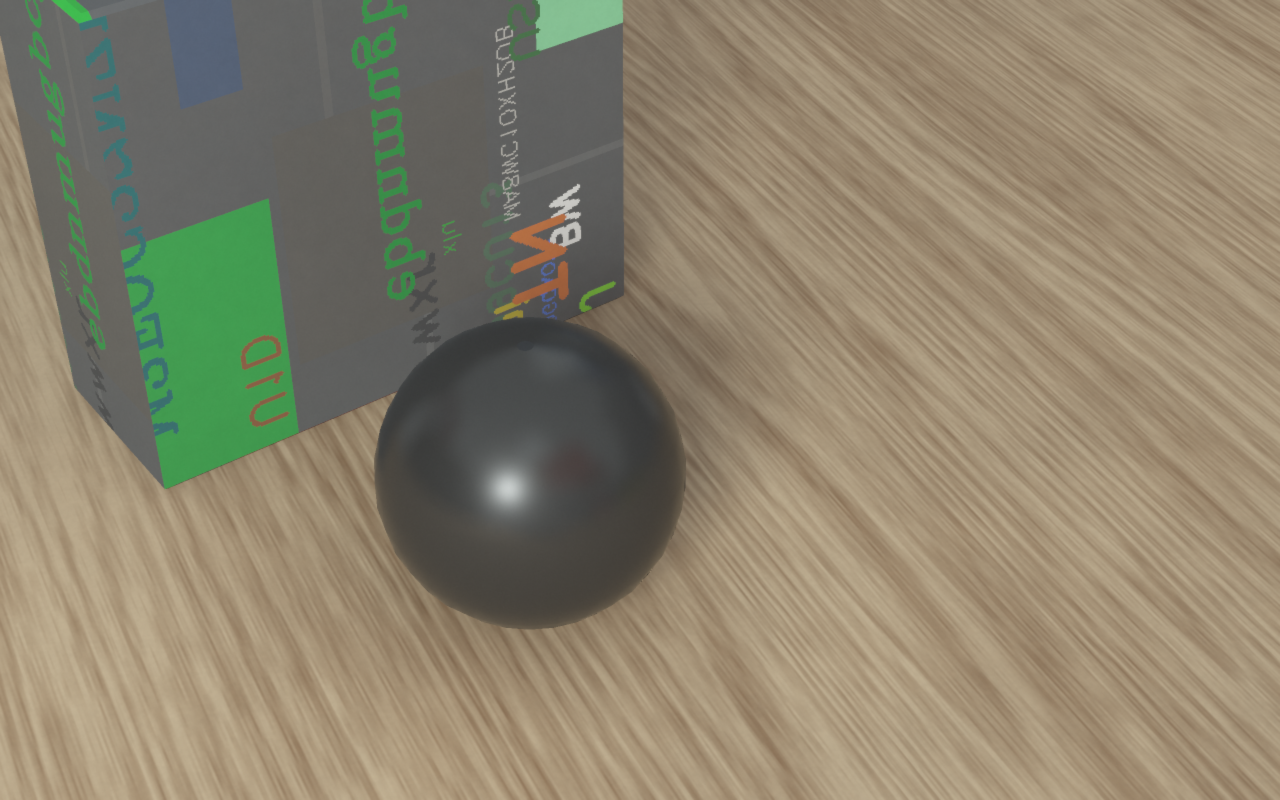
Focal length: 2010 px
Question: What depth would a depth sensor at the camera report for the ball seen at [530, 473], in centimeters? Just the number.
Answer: 23.8

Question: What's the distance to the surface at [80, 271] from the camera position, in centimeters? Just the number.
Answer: 27.9

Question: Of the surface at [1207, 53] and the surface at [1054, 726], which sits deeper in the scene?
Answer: surface at [1207, 53]

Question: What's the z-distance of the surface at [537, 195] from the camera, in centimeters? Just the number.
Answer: 30.1

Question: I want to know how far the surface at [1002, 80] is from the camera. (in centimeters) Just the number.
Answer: 38.3

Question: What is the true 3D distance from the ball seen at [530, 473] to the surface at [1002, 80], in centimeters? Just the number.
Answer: 18.1

